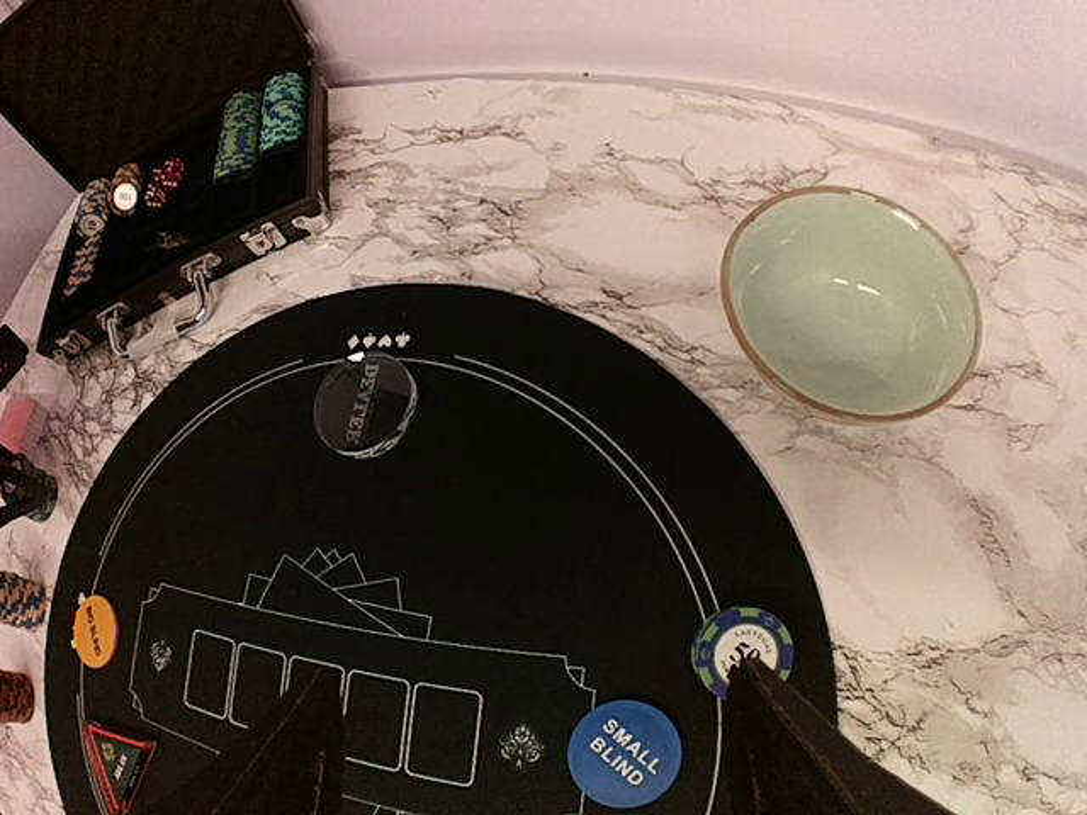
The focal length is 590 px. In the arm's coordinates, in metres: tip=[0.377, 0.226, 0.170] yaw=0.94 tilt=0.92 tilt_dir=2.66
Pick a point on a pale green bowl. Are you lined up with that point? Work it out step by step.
Pale green bowl: pixel (851, 304)
Spot straight below the gripper: (606, 677)
Error right in the picture ≈ 0.133 m
Error up in the picture ≈ 0.157 m
Picture right, in the arm's axes = (cos(yaw), sin(yaw)) = (cos(0.94), sin(0.94)) = (0.590, 0.808)
Picture up, in the arm's axes = (-sin(yaw), cos(yaw)) = (-0.808, 0.590)
Move = error right · picture right + error up · picture up = 0.133 · (0.590, 0.808) + 0.157 · (-0.808, 0.590) = (-0.048, 0.200) m
Goal = tip + move = (0.377, 0.226) + (-0.048, 0.200) = (0.329, 0.426) m
Length of the move = √((-0.048)² + 0.200²) = 0.206 m
Lined up (within 0.02 m)? 0.206 ≥ 0.02, so no
